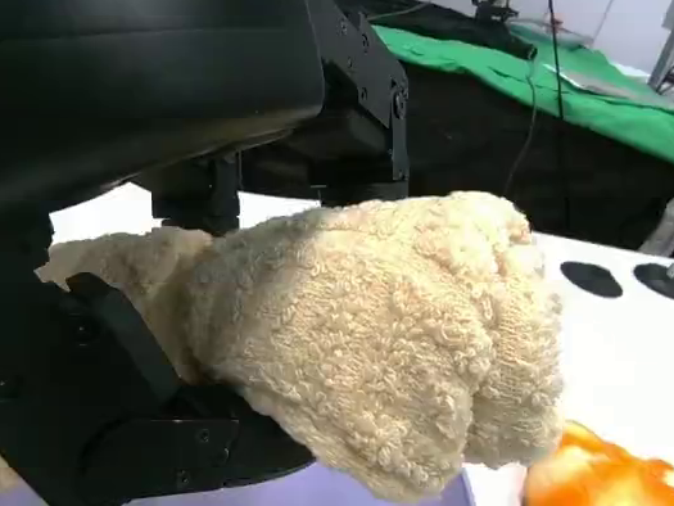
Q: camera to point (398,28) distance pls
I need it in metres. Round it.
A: It's about 0.98 metres away.
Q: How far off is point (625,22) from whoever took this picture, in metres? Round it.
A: Close to 1.75 metres.
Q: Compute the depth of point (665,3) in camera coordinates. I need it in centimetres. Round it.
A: About 171 centimetres.
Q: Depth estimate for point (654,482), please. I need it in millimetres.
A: 224 millimetres.
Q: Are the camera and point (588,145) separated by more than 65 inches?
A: no
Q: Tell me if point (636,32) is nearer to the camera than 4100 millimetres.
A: yes
